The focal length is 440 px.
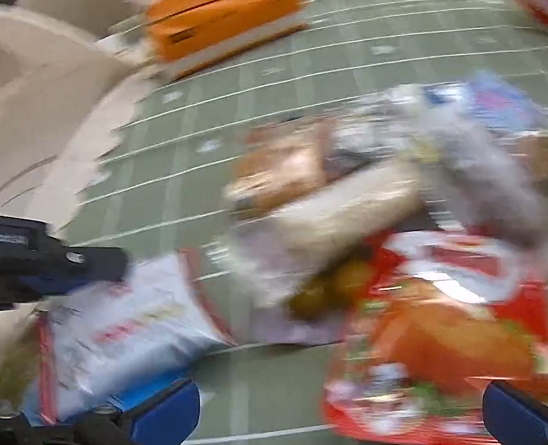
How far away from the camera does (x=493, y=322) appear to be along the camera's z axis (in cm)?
17.2

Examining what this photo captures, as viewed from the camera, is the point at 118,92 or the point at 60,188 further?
the point at 118,92

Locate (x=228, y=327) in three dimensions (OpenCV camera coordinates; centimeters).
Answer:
(-2.5, 5.5, 23.0)

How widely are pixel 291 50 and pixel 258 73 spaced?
0.146ft

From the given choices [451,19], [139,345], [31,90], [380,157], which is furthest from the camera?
[31,90]

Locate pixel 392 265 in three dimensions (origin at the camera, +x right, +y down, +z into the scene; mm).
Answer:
(55, 20, 200)

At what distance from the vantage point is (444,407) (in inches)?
6.07

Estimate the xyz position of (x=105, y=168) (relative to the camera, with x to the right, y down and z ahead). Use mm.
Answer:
(-149, -50, 367)

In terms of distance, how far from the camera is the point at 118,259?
224 millimetres

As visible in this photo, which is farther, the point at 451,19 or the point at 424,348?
the point at 451,19

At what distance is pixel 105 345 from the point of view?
203mm

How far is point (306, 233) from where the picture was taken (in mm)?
201

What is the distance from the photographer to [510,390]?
0.101m

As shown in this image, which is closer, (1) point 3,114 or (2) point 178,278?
(2) point 178,278

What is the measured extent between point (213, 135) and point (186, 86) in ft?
0.342

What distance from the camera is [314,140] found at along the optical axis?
0.919ft

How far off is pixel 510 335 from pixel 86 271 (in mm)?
202

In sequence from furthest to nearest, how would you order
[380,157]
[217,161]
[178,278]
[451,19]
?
1. [451,19]
2. [217,161]
3. [380,157]
4. [178,278]

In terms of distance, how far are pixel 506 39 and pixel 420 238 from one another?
275 mm

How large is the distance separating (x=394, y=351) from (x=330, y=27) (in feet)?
1.212

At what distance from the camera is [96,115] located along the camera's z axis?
0.410 m

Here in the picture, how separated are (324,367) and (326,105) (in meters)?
0.212

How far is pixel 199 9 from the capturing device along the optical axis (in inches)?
15.89
